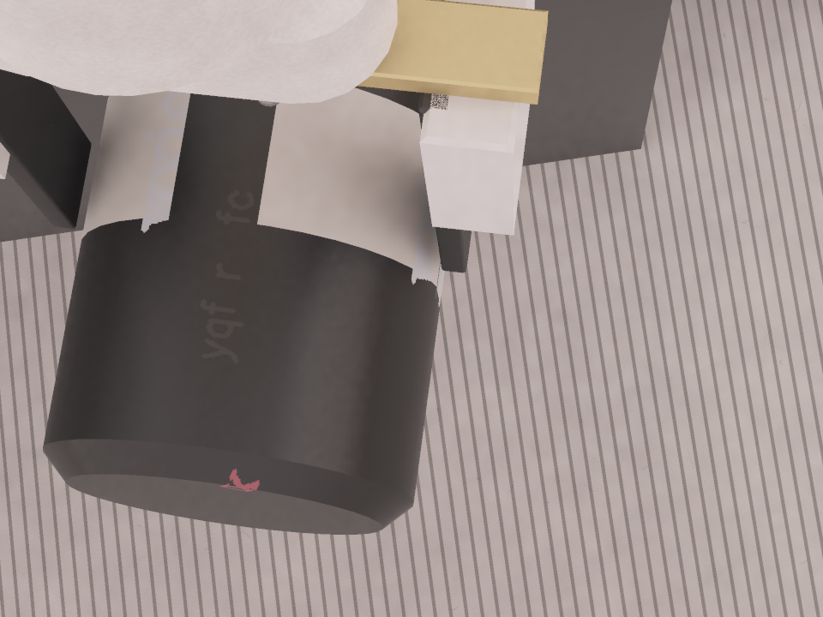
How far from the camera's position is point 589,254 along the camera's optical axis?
1315mm

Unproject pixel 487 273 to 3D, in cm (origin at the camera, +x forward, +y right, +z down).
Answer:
(131.8, 5.7, -2.6)

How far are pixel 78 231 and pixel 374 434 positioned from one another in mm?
1018

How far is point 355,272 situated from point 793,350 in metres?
0.97

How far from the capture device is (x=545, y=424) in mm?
1295

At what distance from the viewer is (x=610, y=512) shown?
1281 millimetres

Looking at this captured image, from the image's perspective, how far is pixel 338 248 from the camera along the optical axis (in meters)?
0.36

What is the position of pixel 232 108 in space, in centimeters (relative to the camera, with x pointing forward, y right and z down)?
(36.5, -3.7, -4.1)

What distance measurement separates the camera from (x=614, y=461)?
50.66 inches

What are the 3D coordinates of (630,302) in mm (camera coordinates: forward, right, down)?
(1306, 162, -4)

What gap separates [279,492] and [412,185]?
2.85 inches

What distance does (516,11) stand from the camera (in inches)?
11.33

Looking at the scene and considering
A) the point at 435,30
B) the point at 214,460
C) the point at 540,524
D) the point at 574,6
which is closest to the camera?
the point at 435,30

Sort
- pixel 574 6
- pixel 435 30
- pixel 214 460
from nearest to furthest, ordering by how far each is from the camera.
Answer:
pixel 435 30 → pixel 214 460 → pixel 574 6

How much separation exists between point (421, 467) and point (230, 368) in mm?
952

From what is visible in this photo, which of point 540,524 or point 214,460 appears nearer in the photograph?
point 214,460

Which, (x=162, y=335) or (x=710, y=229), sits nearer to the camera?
(x=162, y=335)

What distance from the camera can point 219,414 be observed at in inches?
13.73

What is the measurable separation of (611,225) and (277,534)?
338mm

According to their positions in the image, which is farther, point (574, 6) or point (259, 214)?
point (574, 6)

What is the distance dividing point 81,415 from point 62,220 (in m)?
0.05

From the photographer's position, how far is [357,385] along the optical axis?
0.36m

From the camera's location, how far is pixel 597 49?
107.9cm
